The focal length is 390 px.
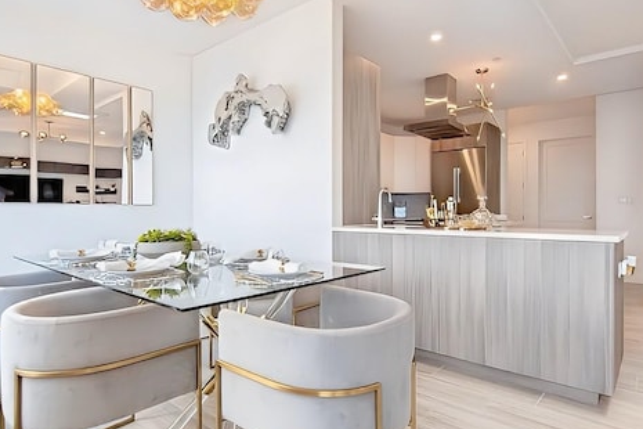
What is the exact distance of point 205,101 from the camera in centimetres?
432

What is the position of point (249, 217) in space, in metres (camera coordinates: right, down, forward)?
(-0.68, 0.03, 3.75)

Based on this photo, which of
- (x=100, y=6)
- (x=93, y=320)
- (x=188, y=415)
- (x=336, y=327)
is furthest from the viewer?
(x=100, y=6)

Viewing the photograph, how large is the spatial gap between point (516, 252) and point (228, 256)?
5.70ft

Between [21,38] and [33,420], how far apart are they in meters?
3.37

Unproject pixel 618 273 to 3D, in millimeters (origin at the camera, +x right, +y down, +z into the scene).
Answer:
(1665, 328, 2110)

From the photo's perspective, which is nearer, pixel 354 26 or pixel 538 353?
pixel 538 353

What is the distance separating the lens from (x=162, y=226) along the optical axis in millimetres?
4249

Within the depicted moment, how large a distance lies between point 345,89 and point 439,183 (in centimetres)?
359

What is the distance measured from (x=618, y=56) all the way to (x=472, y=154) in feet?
7.70

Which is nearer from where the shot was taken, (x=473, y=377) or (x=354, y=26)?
(x=473, y=377)

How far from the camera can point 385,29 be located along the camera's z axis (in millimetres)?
3550

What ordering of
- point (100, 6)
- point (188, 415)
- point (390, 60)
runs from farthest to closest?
1. point (390, 60)
2. point (100, 6)
3. point (188, 415)

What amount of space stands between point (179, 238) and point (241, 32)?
2.45 meters

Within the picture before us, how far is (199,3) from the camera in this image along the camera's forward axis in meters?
2.16

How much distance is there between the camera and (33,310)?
4.79 feet

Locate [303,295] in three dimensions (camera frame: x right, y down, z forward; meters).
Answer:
(-0.10, 0.47, 2.30)

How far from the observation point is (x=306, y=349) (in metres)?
1.13

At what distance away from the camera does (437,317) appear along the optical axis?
258cm

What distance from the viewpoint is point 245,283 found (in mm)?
1609

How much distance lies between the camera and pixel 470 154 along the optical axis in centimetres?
618

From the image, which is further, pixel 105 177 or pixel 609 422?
pixel 105 177

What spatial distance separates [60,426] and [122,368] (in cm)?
23
